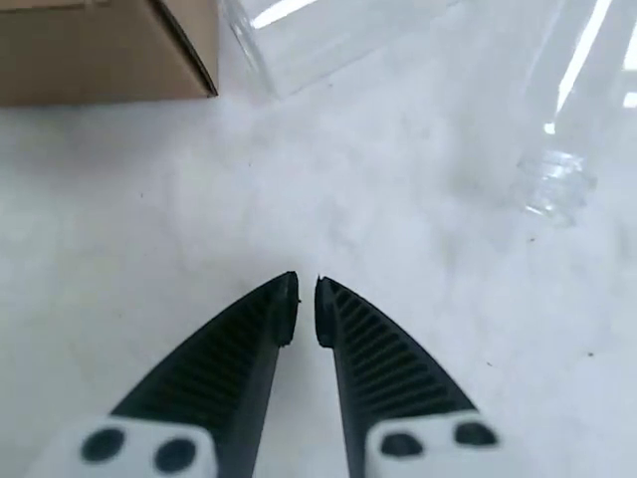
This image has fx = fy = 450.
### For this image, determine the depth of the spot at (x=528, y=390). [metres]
0.152 m

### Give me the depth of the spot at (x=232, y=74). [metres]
0.167 m

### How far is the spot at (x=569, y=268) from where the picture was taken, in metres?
0.157 m

